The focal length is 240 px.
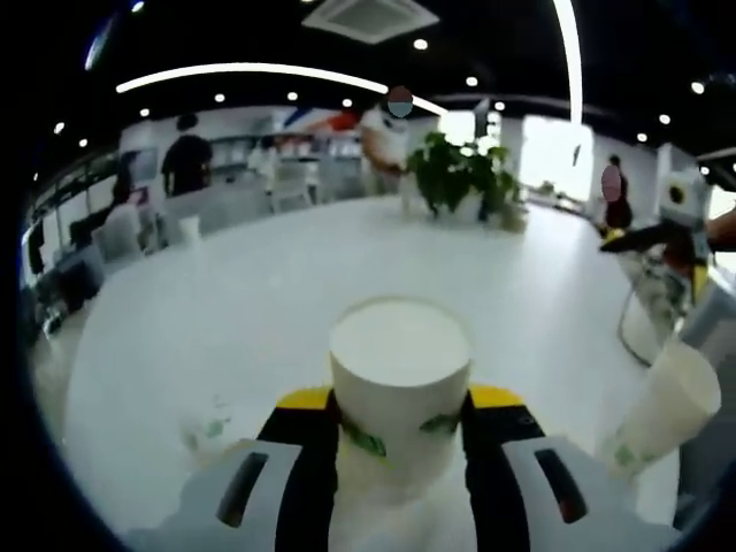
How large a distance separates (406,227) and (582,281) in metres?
0.517

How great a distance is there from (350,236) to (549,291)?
1.626 feet

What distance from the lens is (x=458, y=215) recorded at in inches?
30.58

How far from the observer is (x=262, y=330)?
0.909 feet

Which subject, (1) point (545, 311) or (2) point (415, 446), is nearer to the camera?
(2) point (415, 446)

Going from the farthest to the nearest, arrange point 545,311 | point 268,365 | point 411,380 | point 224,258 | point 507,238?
point 507,238 > point 224,258 > point 545,311 > point 268,365 > point 411,380

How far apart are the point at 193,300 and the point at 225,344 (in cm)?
16.9

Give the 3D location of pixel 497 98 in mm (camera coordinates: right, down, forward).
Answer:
(1981, -3535, 3365)

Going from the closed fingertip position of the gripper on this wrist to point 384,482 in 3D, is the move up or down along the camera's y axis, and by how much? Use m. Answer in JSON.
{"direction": "down", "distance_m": 0.052}

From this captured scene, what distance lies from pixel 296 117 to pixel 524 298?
5631 millimetres

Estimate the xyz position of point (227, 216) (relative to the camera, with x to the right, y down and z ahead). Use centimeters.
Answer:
(-66.4, -26.5, 78.3)

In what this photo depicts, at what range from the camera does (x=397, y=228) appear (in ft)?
2.350

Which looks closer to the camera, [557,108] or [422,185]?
[422,185]

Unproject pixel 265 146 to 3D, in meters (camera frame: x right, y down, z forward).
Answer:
(-2.648, -2.811, 3.943)

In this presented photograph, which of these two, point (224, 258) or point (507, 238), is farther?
point (507, 238)

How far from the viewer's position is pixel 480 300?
359 mm

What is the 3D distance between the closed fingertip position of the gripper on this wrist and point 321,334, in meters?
0.178

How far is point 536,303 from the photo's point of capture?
0.354 m

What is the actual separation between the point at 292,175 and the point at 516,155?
4.191 meters

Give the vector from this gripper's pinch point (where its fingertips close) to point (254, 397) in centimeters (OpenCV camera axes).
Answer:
(-13.0, 5.8, 6.3)

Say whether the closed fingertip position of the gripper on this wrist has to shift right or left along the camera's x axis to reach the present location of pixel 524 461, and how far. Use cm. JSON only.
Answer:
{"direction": "right", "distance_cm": 3.9}

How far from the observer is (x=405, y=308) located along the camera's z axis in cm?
11.0

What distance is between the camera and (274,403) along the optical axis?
0.610 feet

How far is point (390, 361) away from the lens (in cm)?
8.4

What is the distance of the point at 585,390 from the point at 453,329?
0.760 ft

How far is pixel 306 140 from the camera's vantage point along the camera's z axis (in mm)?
4360

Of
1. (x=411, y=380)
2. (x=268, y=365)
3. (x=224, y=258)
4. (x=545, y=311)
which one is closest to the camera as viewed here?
(x=411, y=380)
